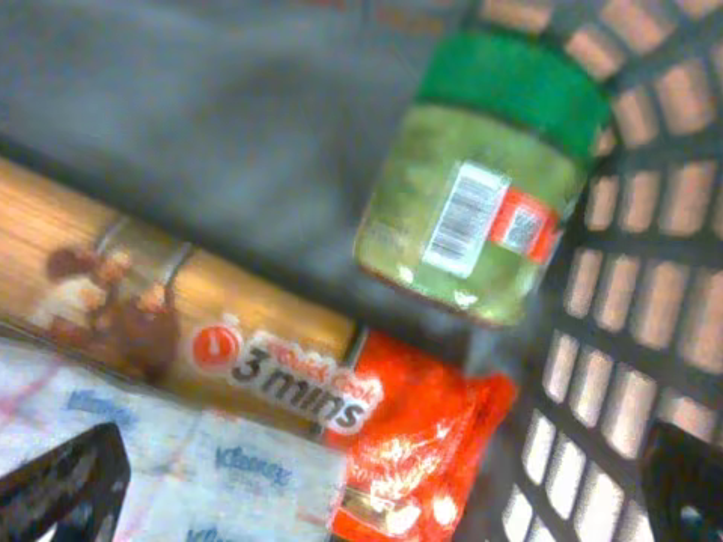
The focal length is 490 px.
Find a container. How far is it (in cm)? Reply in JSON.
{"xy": [490, 157], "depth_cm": 15.3}
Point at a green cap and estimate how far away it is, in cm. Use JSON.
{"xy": [500, 74], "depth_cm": 15.5}
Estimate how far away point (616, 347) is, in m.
0.17
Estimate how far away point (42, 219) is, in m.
0.19
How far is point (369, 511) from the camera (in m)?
0.20
